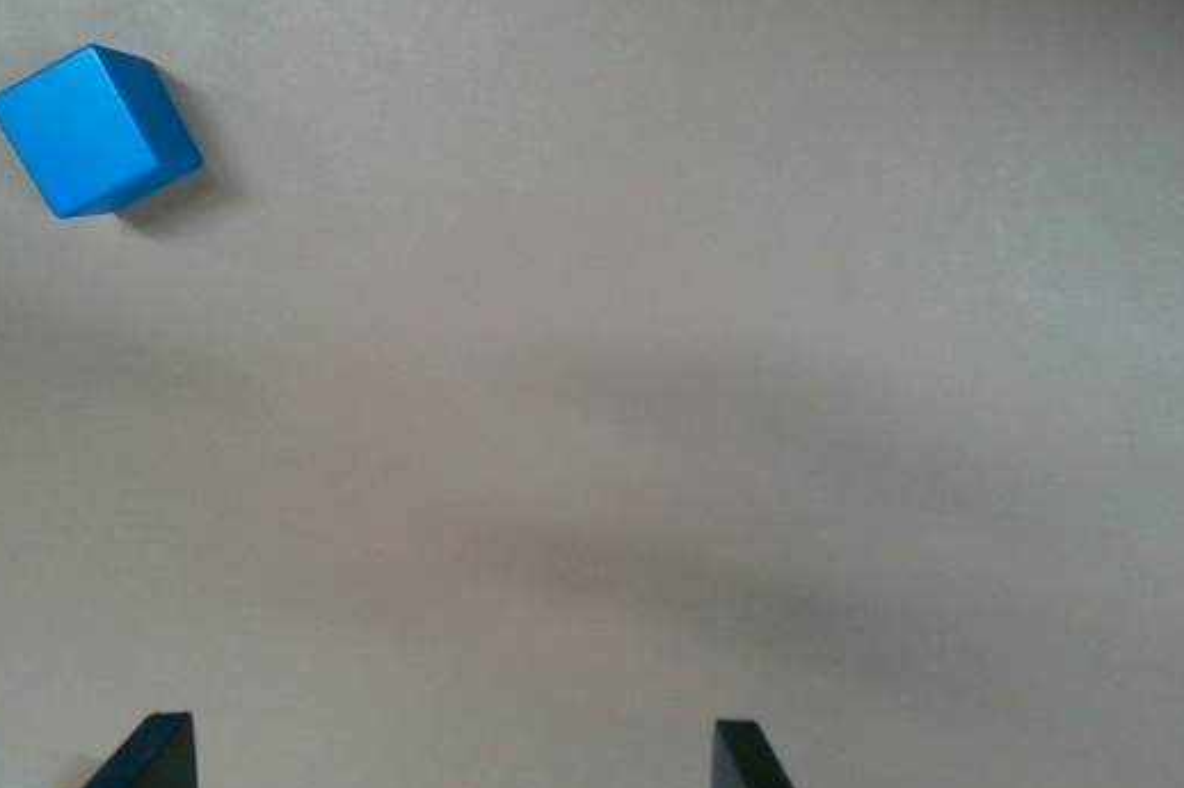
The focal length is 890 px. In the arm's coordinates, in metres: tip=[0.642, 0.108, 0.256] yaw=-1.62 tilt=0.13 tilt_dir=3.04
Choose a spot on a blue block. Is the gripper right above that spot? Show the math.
Blue block: pixel (92, 124)
Going straight down, the gripper lands at: (497, 408)
Gap right in the image ~ -0.151 m
Gap up in the image ~ 0.127 m
Image right, in the arm's axes = (cos(yaw), sin(yaw)) = (cos(-1.62), sin(-1.62)) = (-0.049, -0.999)
Image up, in the arm's axes = (-sin(yaw), cos(yaw)) = (0.999, -0.049)
Move = gap right * image right + gap up * image up = -0.151 * (-0.049, -0.999) + 0.127 * (0.999, -0.049) = (0.134, 0.145) m
New position = tip + move = (0.642, 0.108) + (0.134, 0.145) = (0.776, 0.253) m
Length of the move = sqrt(0.134**2 + 0.145**2) = 0.197 m
Lined up (within 0.02 m)? 0.197 >= 0.02, so no
